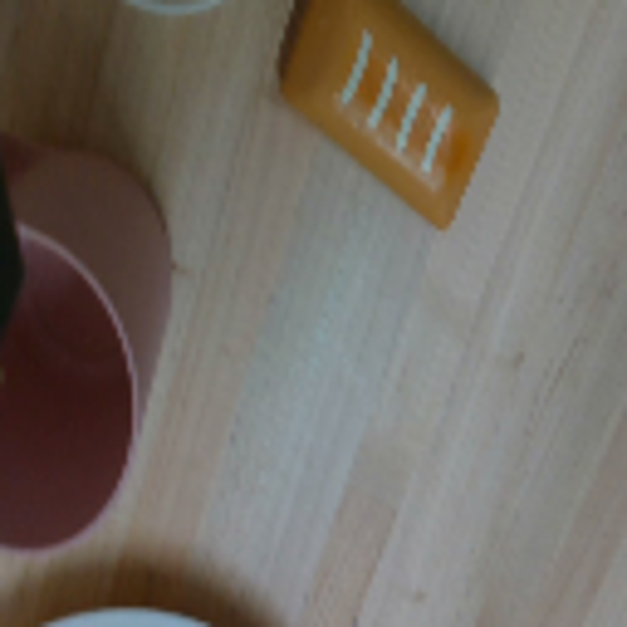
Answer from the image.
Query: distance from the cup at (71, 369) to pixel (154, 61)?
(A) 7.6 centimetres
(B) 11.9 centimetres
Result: B
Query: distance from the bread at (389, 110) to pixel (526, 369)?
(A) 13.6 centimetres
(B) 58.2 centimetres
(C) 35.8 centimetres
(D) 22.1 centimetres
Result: A
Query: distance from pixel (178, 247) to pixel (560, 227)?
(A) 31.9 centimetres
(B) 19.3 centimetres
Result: B
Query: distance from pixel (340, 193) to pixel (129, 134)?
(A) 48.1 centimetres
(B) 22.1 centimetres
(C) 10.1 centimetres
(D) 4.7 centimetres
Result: C
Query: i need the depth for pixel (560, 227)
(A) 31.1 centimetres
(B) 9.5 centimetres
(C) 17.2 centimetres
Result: A
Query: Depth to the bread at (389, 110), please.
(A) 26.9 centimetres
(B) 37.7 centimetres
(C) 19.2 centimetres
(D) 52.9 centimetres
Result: A
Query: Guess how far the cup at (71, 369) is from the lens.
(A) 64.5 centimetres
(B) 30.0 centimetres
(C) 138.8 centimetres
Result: B
